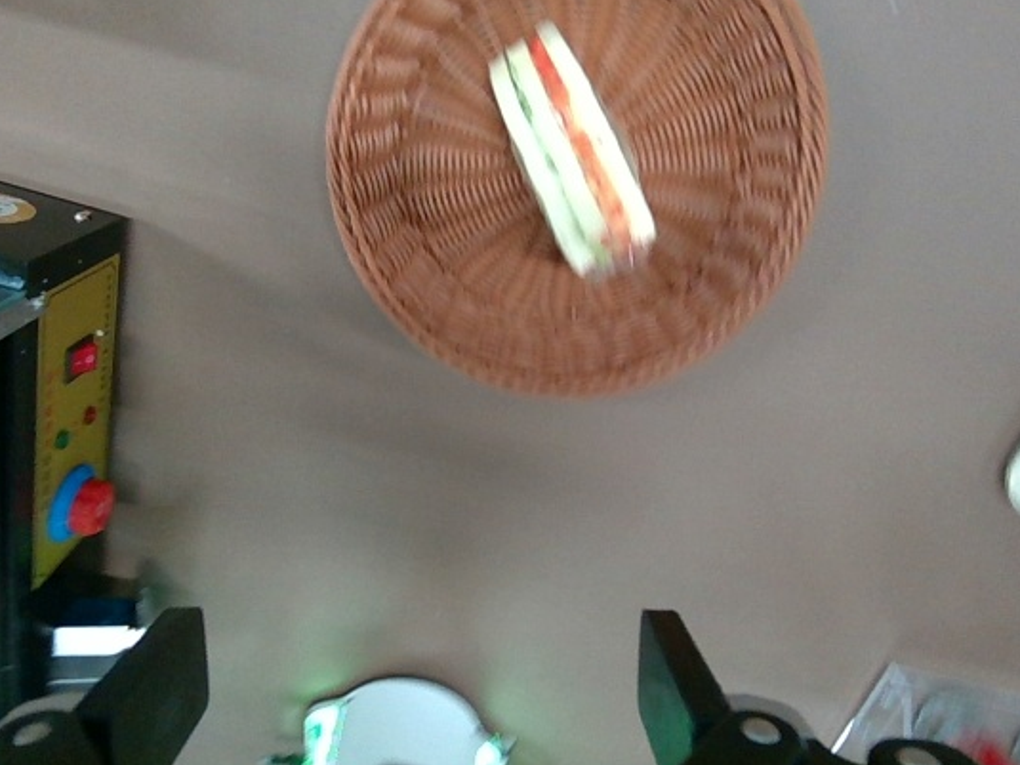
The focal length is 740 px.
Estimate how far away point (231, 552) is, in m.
0.639
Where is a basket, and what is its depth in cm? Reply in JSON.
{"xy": [422, 258], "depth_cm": 50.4}
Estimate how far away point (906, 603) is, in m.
0.626
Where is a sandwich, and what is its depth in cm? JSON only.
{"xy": [572, 149], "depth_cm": 39.6}
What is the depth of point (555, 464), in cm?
58.6
